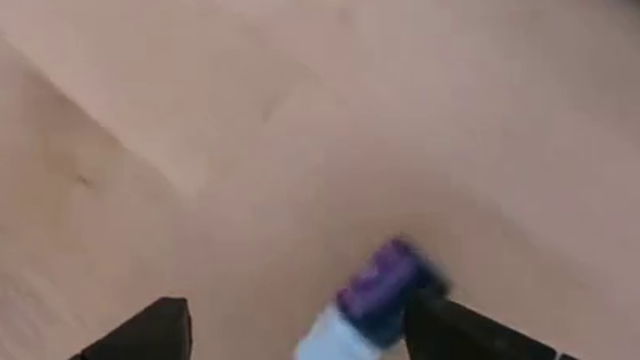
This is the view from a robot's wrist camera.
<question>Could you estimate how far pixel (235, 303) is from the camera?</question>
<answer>About 137 mm.</answer>
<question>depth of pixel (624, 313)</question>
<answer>About 131 mm.</answer>
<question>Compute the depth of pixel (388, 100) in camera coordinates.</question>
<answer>About 138 mm.</answer>
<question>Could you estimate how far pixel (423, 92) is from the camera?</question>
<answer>About 138 mm.</answer>
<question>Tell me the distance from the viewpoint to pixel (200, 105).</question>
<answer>About 141 mm.</answer>
